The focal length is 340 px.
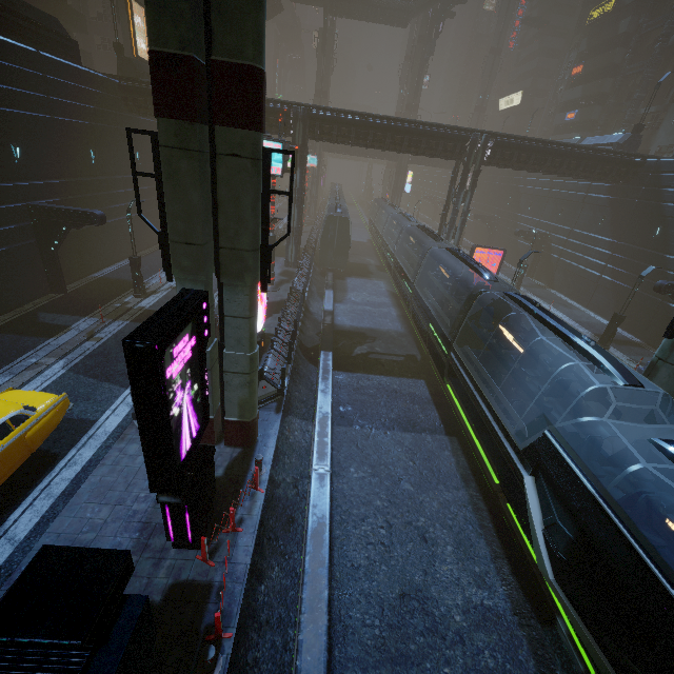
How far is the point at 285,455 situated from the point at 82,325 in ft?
42.2

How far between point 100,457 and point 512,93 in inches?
3590

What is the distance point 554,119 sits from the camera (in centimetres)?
5262

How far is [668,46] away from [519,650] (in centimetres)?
6100

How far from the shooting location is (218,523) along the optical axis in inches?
349

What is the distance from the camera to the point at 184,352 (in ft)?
20.9

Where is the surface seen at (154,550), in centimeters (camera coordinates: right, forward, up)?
(-439, 810, -513)

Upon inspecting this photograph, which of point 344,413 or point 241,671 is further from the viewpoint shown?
point 344,413

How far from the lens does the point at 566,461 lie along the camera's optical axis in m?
7.85

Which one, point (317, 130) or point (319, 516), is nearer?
point (319, 516)

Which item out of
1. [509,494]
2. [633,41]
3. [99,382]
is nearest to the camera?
[509,494]

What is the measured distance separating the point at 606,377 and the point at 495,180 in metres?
40.4

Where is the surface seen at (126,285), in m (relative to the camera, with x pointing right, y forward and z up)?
(-13.70, 21.97, 3.33)

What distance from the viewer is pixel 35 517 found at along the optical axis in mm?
8422

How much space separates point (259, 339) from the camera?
15.4 meters

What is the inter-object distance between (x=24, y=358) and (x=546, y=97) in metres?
87.9

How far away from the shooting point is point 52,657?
3.74 metres

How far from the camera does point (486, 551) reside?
10234mm

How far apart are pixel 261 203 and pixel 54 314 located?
1617 centimetres

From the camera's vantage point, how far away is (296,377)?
52.5 ft

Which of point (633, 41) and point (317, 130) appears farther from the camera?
point (633, 41)

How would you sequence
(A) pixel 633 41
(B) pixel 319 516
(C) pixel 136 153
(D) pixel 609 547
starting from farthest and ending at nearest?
(A) pixel 633 41 > (C) pixel 136 153 > (B) pixel 319 516 > (D) pixel 609 547

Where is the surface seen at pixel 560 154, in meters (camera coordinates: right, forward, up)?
(16.96, 25.55, 13.85)
